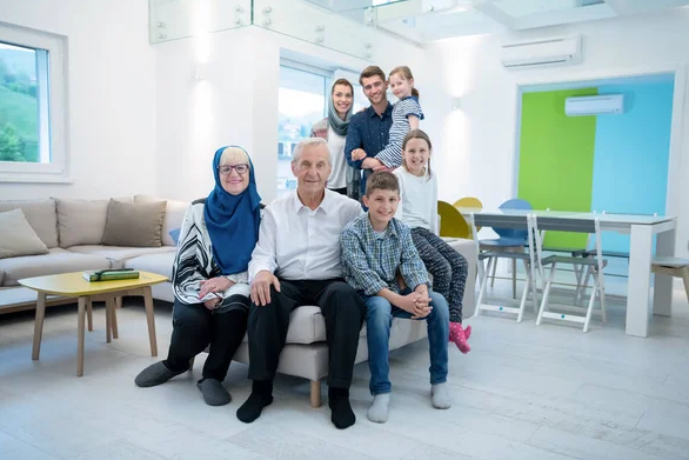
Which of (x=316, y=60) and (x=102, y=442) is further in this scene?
(x=316, y=60)

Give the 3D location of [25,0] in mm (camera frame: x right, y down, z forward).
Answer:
(-2518, -1808, 4589)

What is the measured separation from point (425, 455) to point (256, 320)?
845mm

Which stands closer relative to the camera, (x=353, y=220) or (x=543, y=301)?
(x=353, y=220)

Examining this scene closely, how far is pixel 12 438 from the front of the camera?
6.91 ft

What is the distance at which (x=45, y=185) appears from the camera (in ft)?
15.8

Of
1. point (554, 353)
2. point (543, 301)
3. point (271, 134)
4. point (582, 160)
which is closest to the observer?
point (554, 353)

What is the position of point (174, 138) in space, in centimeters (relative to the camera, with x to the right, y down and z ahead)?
(-160, -87, 548)

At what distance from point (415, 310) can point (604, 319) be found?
2350mm

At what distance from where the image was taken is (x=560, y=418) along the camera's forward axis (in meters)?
2.40

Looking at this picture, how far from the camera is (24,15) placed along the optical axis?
15.1 feet

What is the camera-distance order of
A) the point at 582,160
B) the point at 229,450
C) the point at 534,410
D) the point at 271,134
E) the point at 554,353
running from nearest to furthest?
1. the point at 229,450
2. the point at 534,410
3. the point at 554,353
4. the point at 271,134
5. the point at 582,160

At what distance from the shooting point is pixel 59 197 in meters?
4.92

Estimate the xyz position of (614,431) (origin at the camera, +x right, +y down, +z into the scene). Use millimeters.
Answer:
(1061, 791, 2282)

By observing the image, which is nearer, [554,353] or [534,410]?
[534,410]

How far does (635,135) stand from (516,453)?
724 cm

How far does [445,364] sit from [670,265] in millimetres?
2350

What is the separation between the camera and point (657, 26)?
5679 millimetres

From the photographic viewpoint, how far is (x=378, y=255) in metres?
2.62

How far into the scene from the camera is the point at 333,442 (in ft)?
6.95

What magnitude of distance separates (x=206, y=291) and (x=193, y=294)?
84 millimetres

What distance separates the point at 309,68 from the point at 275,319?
13.9 ft

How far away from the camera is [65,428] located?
7.21 ft
